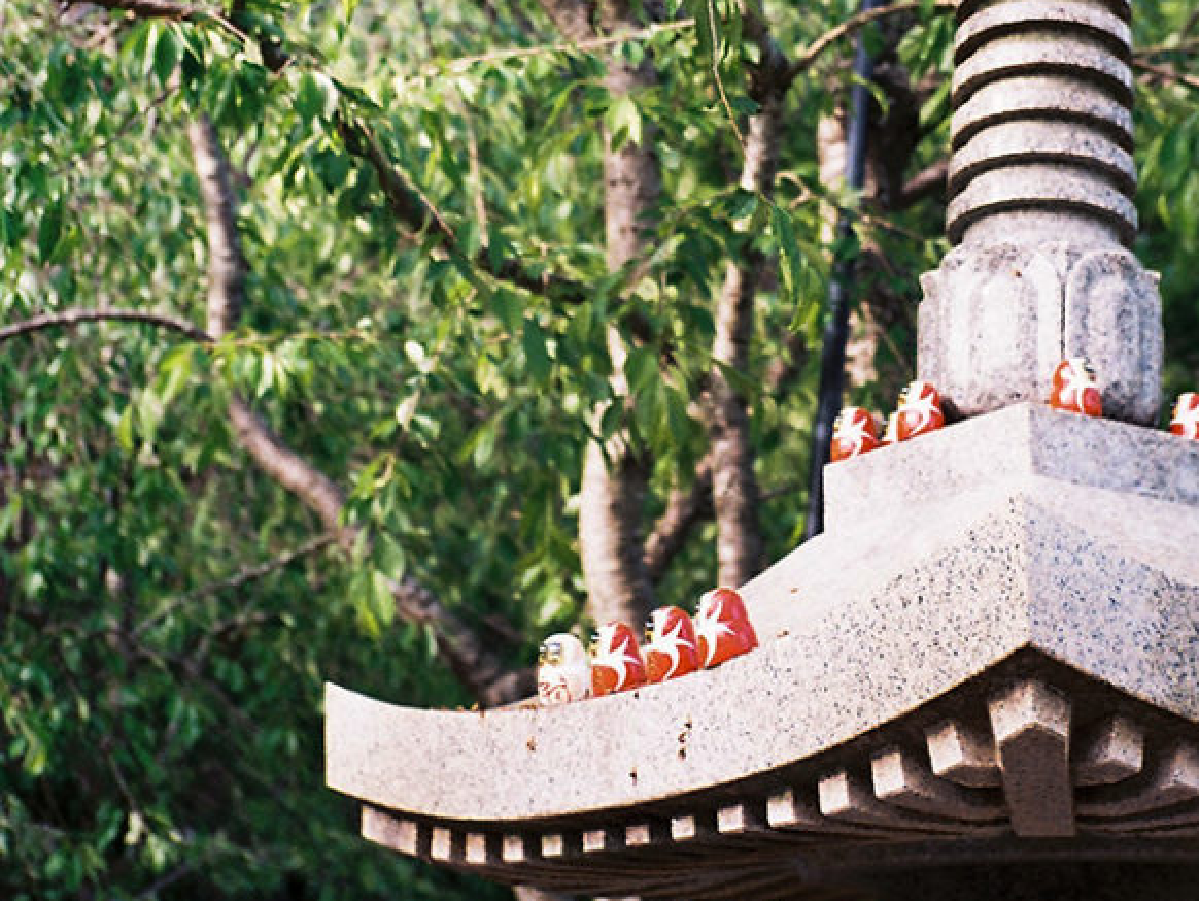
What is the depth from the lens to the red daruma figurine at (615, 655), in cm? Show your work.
Edge pixels: (619, 622), (619, 693)
Real span across the line of sight ≈ 9.8 cm
Span in the image = 693 − 622 = 71 px
Focal length ≈ 1990 px
Depth = focal length × real span / span in the image = 1990 × 9.8 / 71 = 274.7 cm
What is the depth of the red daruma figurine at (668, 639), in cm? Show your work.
Edge pixels: (672, 606), (672, 680)
Real span across the line of sight ≈ 9.9 cm
Span in the image = 680 − 606 = 74 px
Depth = focal length × real span / span in the image = 1990 × 9.9 / 74 = 266.2 cm
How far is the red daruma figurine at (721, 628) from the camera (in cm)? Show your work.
Edge pixels: (707, 592), (732, 659)
Real span across the line of sight ≈ 9.4 cm
Span in the image = √((732 − 707)² + (659 − 592)²) = 72 px
Depth = focal length × real span / span in the image = 1990 × 9.4 / 72 = 259.8 cm
